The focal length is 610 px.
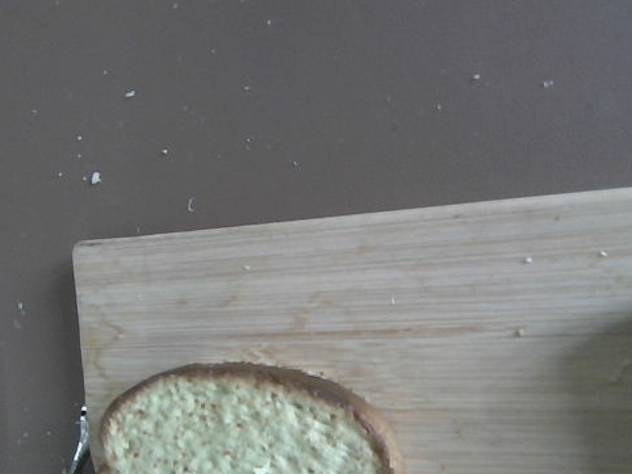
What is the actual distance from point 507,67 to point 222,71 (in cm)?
10.4

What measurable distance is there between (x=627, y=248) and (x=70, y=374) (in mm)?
214

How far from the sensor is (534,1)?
0.202 metres

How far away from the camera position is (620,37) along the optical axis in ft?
0.636

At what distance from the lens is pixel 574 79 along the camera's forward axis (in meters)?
0.197

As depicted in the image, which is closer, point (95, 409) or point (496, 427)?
point (496, 427)

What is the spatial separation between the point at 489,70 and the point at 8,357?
227 mm

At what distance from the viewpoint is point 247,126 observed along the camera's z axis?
231 millimetres

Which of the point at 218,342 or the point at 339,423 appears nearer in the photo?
the point at 339,423

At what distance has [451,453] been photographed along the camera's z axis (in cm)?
19.0

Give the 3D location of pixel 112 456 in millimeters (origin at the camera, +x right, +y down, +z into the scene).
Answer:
(-69, 75, 204)

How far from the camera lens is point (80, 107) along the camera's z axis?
0.253m

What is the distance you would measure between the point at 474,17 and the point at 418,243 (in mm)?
79

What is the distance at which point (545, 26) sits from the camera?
20.0 centimetres

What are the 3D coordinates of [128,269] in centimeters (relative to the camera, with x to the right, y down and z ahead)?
(-7.0, 1.2, 22.4)

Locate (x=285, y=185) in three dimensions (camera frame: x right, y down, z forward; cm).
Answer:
(-1.1, -1.9, 22.5)

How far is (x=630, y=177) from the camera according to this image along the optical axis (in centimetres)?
19.1

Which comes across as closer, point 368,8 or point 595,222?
point 595,222

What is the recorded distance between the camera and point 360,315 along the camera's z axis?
199mm

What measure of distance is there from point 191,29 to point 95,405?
0.149 m

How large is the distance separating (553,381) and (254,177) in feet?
0.409
